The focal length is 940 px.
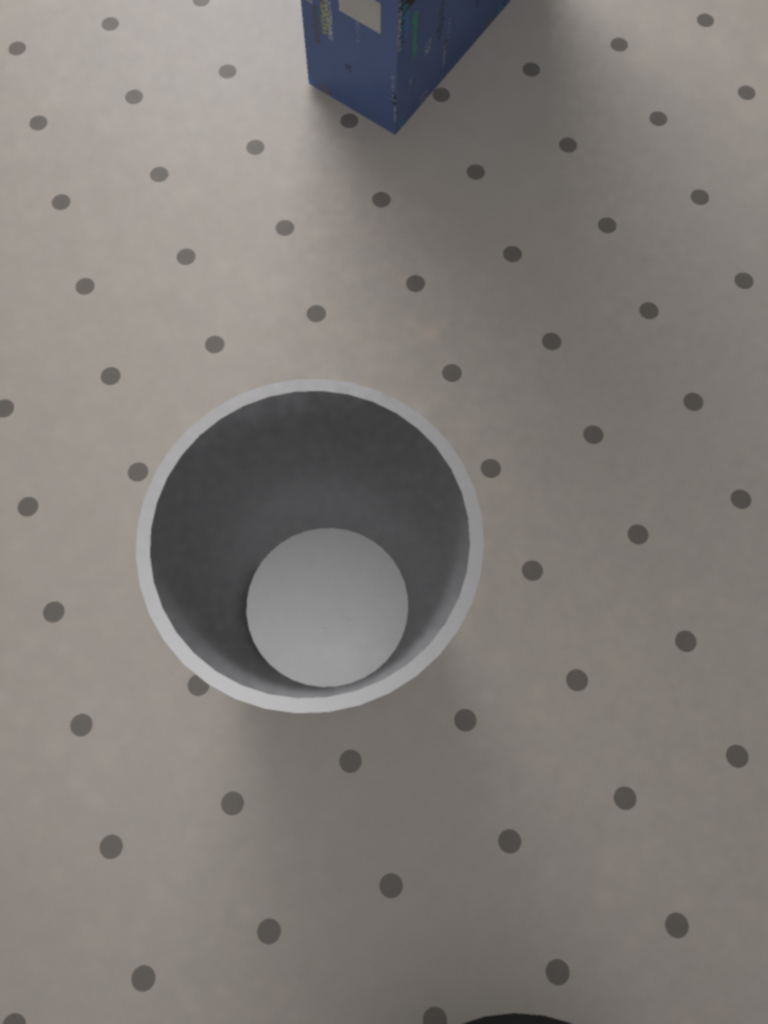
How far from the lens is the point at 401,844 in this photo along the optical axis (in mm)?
256

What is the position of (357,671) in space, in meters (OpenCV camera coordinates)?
(-0.008, 0.045, 0.266)

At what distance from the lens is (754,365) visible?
300mm

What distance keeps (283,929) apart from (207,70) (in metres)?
0.284

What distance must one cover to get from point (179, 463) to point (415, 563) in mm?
76

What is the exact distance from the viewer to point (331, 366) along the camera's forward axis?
11.78 inches

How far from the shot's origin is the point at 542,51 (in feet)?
1.109

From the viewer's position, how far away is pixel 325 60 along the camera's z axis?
12.42 inches

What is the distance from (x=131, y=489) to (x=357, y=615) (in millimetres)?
80

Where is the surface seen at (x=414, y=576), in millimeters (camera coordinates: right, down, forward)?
(8, 18, 261)

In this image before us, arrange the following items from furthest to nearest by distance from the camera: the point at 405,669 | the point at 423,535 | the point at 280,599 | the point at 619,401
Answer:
the point at 619,401
the point at 280,599
the point at 423,535
the point at 405,669

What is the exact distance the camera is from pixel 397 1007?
0.243m

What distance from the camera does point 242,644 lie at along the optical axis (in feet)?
0.826

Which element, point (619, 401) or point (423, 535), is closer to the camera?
point (423, 535)

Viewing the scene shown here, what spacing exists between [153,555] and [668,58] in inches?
10.48

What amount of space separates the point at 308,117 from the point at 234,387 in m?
0.106

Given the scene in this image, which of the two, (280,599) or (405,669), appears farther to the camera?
(280,599)

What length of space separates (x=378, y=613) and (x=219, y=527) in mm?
56

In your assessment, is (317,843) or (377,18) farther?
(377,18)

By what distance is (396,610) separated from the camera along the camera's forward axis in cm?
27.1

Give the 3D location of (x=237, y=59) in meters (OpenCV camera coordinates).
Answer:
(-0.053, -0.162, 0.336)

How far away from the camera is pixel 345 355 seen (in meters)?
0.301

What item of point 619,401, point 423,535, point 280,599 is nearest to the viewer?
point 423,535
